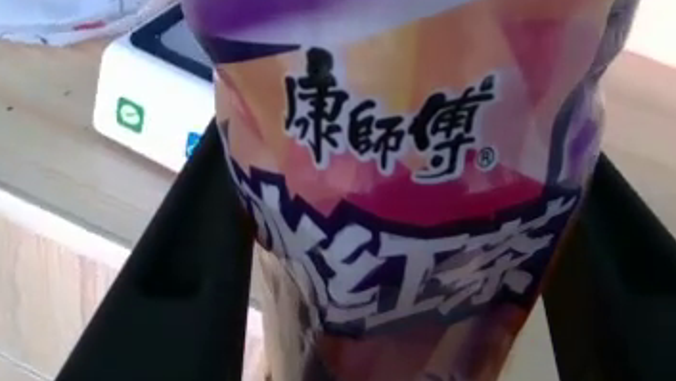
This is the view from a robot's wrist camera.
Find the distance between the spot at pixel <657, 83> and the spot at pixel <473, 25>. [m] 0.619 m
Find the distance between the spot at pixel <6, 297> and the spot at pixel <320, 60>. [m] 0.370 m
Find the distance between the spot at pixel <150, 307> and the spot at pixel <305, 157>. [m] 0.027 m
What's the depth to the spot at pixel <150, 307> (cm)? 8.0 cm
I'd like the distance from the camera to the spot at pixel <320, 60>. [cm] 6.6 cm
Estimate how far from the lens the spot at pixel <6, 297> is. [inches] 14.7 in
